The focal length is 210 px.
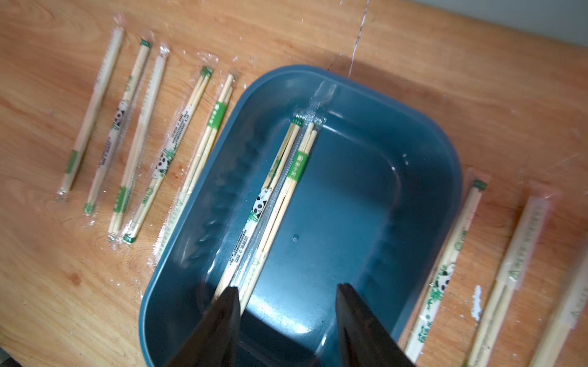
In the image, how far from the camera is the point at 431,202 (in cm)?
14.8

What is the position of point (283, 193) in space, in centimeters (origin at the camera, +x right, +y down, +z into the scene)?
(-0.5, 1.3, 20.2)

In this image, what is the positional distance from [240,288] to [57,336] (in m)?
0.242

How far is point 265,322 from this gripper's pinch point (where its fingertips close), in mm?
136

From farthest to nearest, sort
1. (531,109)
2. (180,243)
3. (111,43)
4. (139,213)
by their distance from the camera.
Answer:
(111,43), (139,213), (531,109), (180,243)

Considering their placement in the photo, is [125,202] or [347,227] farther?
[125,202]

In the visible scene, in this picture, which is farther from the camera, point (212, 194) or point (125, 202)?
point (125, 202)

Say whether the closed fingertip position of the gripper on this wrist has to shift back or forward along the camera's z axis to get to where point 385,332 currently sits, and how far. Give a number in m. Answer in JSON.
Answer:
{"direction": "back", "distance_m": 0.028}

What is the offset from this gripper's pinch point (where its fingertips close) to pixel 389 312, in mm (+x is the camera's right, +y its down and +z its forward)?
(69, 35, 46)

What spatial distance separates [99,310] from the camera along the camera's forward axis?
0.777 ft

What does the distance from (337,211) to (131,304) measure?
248 mm

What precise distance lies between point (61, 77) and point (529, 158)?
525 mm

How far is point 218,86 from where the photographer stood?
0.766 ft

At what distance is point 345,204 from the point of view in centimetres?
19.8

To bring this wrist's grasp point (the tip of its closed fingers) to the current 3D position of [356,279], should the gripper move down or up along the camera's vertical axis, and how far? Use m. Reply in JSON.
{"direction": "down", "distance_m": 0.037}

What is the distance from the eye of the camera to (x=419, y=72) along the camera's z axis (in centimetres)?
20.0

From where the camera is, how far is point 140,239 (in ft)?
0.772

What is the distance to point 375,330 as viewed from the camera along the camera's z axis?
6.8 centimetres

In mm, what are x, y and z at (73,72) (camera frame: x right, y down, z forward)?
(-275, -128, 264)

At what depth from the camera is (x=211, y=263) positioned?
211mm

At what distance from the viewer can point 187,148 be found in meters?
0.234

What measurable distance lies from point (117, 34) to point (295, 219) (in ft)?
1.007

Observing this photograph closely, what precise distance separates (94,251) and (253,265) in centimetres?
19.9

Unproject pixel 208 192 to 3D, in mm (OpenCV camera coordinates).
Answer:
(-64, 10, 167)

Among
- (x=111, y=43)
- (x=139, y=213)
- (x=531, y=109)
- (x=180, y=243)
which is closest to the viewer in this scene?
(x=180, y=243)

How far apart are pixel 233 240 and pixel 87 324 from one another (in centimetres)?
20.6

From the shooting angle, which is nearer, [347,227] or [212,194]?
[212,194]
